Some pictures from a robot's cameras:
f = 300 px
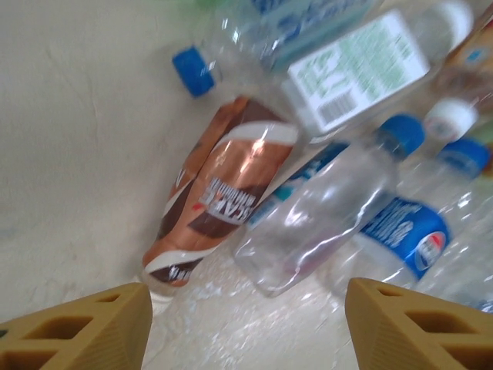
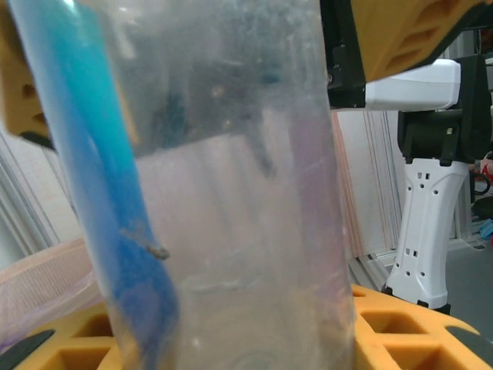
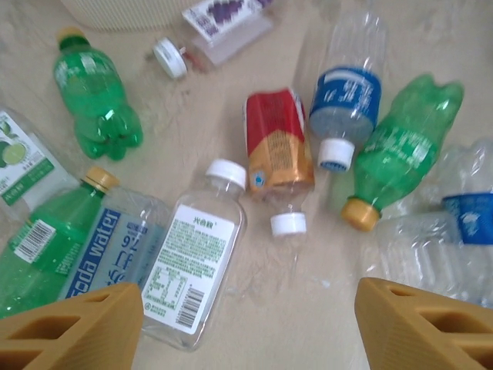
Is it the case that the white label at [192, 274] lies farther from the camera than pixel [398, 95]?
No
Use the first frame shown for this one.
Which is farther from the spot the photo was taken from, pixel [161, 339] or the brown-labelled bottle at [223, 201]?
Pixel [161, 339]
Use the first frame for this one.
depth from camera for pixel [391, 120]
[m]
0.222 meters
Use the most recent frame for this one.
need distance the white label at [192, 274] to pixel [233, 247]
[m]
0.040 meters
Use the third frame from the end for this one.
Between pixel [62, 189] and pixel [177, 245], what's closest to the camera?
Pixel [177, 245]
